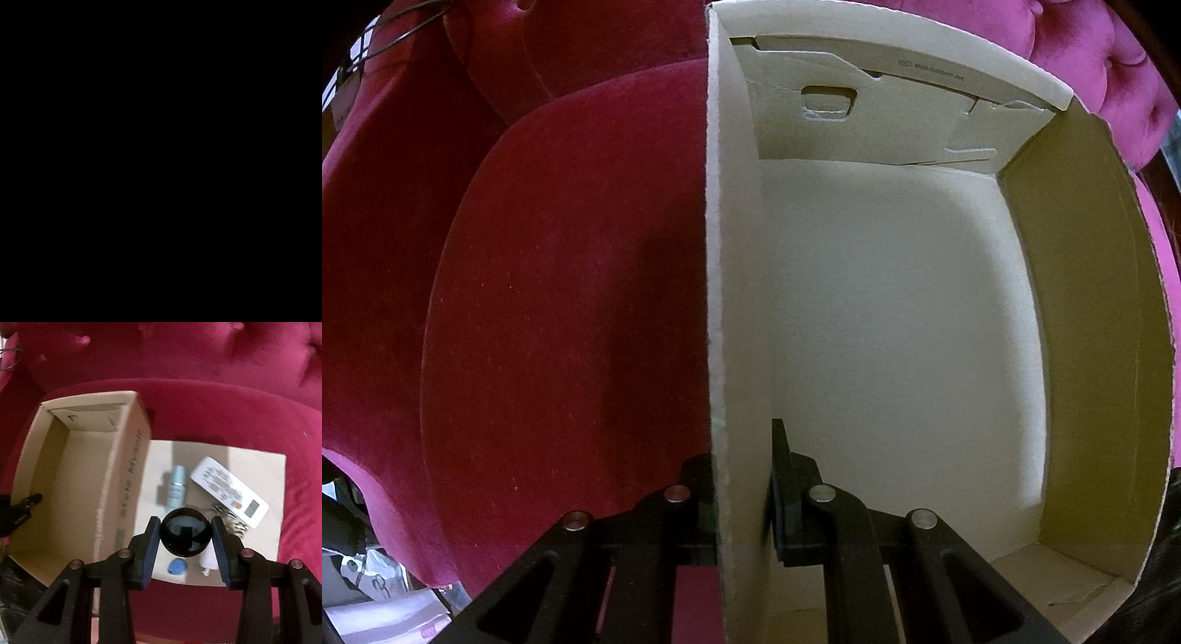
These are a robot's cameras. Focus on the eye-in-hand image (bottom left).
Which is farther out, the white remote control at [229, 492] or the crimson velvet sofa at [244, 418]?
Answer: crimson velvet sofa
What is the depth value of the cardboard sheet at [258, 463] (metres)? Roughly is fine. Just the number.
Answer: 0.27
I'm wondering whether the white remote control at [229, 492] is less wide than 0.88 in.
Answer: nope
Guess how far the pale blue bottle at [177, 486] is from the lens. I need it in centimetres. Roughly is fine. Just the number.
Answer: 25
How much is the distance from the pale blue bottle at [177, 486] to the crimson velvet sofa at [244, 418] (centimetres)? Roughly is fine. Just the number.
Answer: 19
